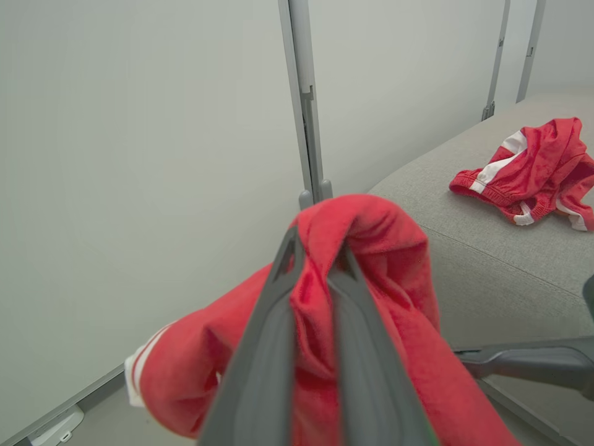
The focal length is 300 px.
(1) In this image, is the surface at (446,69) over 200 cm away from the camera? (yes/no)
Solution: No
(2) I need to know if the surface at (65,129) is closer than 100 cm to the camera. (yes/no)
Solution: Yes
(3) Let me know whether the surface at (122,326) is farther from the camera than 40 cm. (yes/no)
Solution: Yes
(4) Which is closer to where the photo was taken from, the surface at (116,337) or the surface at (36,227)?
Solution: surface at (36,227)
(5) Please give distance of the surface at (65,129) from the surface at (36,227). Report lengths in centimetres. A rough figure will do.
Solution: 16
